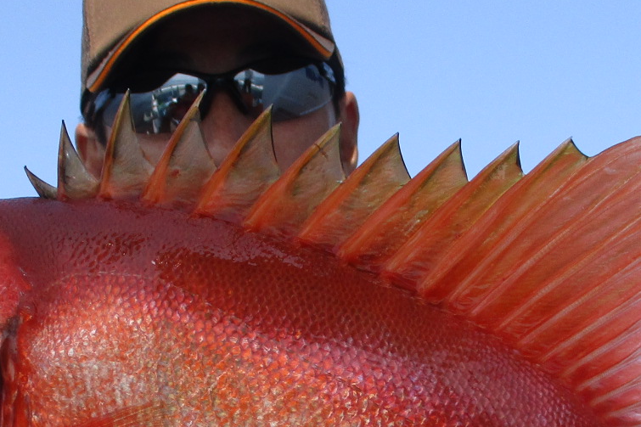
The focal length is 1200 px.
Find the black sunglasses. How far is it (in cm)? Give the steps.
Pixel: (204, 87)
Edge pixels: (84, 109), (341, 83)
Size in pixels = sqrt((341 - 84)^2 + (109 - 83)^2) = 258 px
Physical size: about 16.0 cm
Distance from the camera = focal length * physical size / size in pixels = 1200 * 16.0 / 258 = 74.4 cm
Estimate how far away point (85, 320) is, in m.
0.441
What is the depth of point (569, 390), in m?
0.480
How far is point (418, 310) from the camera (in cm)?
46.6
